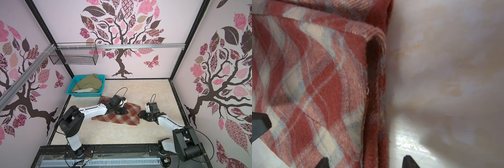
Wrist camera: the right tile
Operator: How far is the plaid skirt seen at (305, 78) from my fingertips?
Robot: Roughly 102 mm
